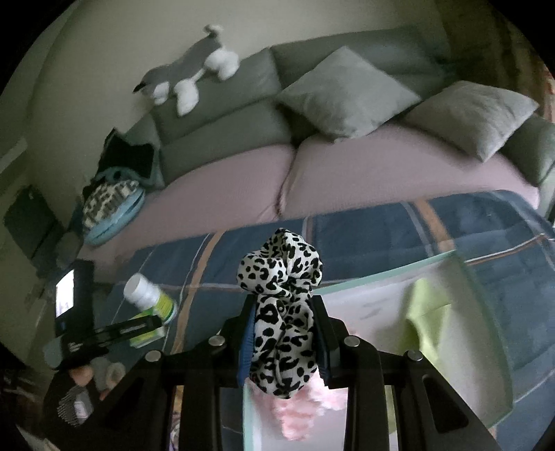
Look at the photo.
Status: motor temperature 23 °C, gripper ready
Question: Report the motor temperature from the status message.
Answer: The motor temperature is 23 °C.

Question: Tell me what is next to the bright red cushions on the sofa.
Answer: The cushions are grey, not red.

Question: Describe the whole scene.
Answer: A gripper with dark fingers holds a crumpled black-and-white spotted item near a pale open container with pink and light green things inside. Behind it is a sofa with cushions and a grey and white plush toy on its back. Various items are gathered on the left side of the view.

Question: Depth comparison between the surface at (172,256) and the surface at (341,303): which is farther?
Answer: The surface at (172,256).

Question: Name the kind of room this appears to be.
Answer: It appears to be a living room.

Question: Which would the camera see as farther away: the surface at (392,317) or the surface at (351,71)?
Answer: The surface at (351,71).

